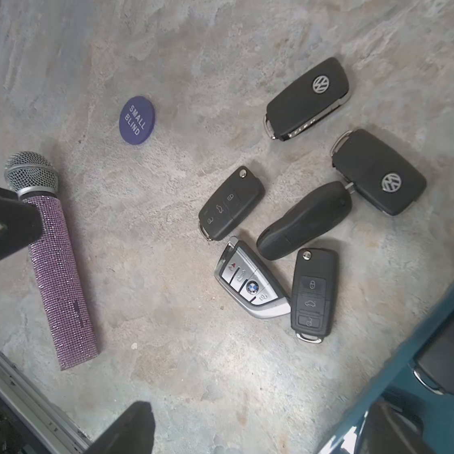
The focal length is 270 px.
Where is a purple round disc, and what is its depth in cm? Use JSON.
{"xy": [137, 117], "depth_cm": 31.0}
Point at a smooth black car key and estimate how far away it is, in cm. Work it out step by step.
Position in the image: (323, 208)
Edges: (261, 255), (346, 190)
Size in pixels = sqrt((346 - 261)^2 + (255 - 190)^2) = 107 px
Actual size: about 8.2 cm
Depth = focal length * actual size / size in pixels = 270 * 8.2 / 107 = 20.7 cm
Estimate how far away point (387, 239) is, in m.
0.210
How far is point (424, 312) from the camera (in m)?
0.199
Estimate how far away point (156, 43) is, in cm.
30.3
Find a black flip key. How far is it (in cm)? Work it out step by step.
Position in the image: (315, 279)
Edges: (292, 293), (335, 297)
Size in pixels = sqrt((335 - 292)^2 + (297 - 293)^2) = 43 px
Actual size: about 3.4 cm
Depth = focal length * actual size / size in pixels = 270 * 3.4 / 43 = 21.3 cm
